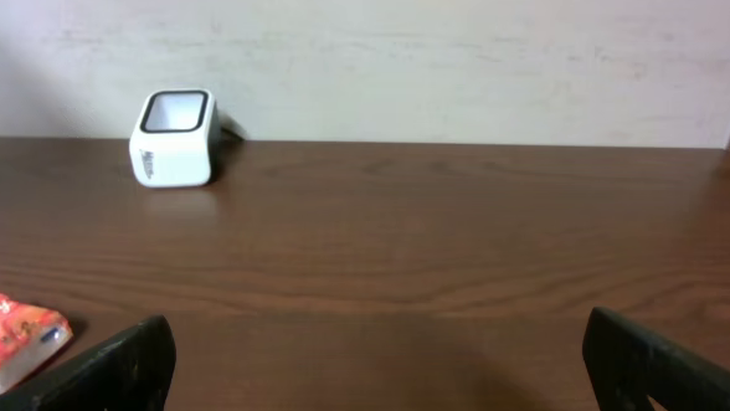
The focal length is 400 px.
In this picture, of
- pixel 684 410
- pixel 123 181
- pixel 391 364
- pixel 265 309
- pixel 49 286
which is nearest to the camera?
pixel 684 410

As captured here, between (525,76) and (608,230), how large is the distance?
0.793 ft

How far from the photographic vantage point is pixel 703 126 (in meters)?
0.557

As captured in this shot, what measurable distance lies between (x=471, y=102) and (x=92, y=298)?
1.598 feet

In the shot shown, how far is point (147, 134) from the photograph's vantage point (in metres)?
0.454

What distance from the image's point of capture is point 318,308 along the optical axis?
0.318 metres

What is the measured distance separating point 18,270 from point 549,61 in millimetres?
627

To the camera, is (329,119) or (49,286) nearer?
(49,286)

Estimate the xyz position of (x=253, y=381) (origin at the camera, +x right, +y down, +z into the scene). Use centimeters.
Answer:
(-7.3, 11.5, 26.4)

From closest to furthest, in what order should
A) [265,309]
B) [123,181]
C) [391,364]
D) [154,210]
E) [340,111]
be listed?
[391,364] → [265,309] → [154,210] → [123,181] → [340,111]

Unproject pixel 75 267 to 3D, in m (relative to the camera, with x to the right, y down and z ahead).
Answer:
(-0.259, 0.056, 0.362)

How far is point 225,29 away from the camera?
0.523m

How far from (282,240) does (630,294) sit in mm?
309

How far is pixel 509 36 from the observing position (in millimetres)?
511

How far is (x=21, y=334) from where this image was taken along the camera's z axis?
0.846ft

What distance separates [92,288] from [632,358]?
387mm

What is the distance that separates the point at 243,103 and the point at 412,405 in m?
0.467

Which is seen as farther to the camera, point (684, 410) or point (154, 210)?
point (154, 210)

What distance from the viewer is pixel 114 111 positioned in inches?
23.16

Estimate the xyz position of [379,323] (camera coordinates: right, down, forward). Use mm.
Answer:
(11, 89, 305)

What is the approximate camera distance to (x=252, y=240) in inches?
15.58

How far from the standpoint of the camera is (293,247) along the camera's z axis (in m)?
0.385

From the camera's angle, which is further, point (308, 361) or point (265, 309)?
point (265, 309)
